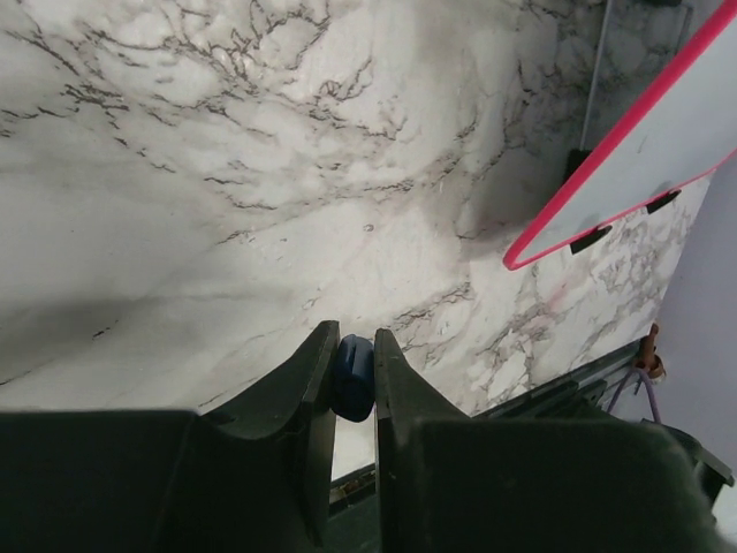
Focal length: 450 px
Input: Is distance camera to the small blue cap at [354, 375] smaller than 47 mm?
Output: no
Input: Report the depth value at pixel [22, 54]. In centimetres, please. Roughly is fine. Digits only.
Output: 11
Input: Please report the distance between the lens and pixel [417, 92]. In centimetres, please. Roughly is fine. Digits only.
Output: 20
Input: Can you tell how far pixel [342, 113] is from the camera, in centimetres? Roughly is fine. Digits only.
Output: 18
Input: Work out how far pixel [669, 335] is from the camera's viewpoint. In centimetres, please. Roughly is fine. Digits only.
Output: 72
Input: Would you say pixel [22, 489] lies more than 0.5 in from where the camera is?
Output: yes
